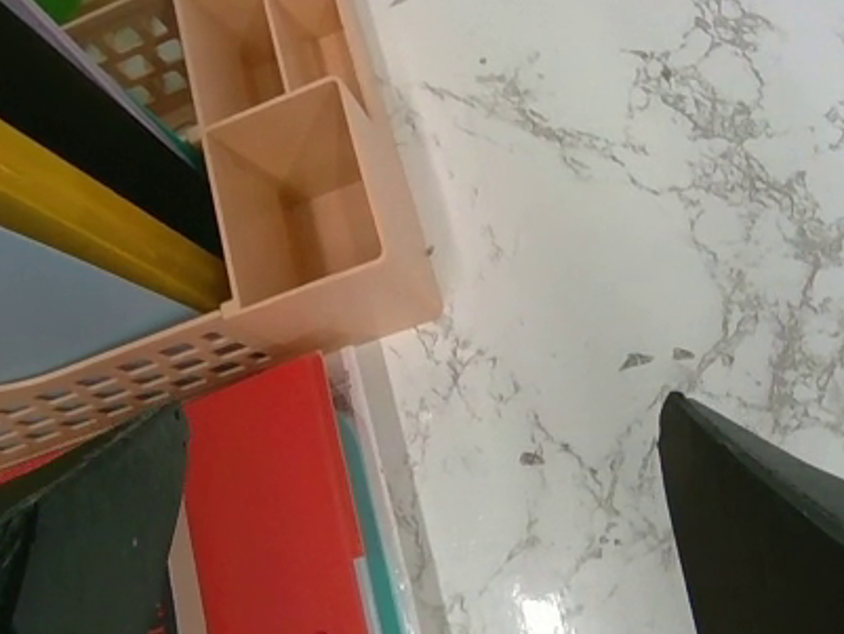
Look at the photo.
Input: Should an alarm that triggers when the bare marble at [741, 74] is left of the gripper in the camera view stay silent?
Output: yes
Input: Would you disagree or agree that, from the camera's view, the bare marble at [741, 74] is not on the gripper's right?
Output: disagree
